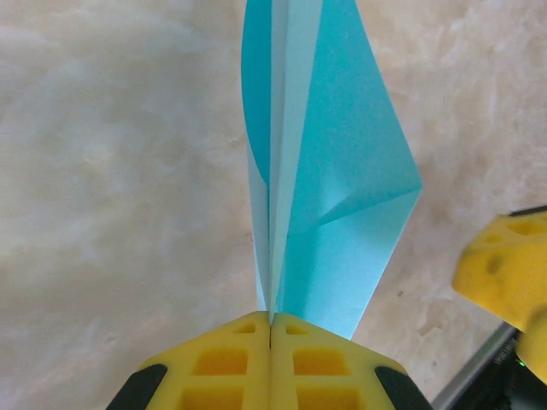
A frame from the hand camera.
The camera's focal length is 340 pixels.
What's the distance to the point at [58, 326] from the camera position?
A. 28.5 cm
B. 7.4 cm
C. 18.2 cm
D. 11.6 cm
D
Checking: how far is the point at [343, 375] from my camera right now?
A. 4.6 cm
B. 6.6 cm
B
How far is the point at [517, 276] from me, looking through this camera?
A. 10.7 cm
B. 2.8 cm
C. 6.9 cm
D. 4.4 cm
A
Who's closer to the camera, the point at [435, 52] or the point at [248, 254]?
A. the point at [248, 254]
B. the point at [435, 52]
A
the depth at the point at [25, 170]?
A. 2.4 cm
B. 5.1 cm
C. 10.6 cm
D. 1.2 cm
C
The point at [466, 317] and the point at [25, 170]: distance?
A. 69.1 cm
B. 15.4 cm
C. 7.3 cm
D. 32.6 cm
D
How far from the point at [58, 326] is the point at [343, 375]?
A. 10.2 cm
B. 3.0 cm
C. 1.6 cm
D. 5.5 cm
A
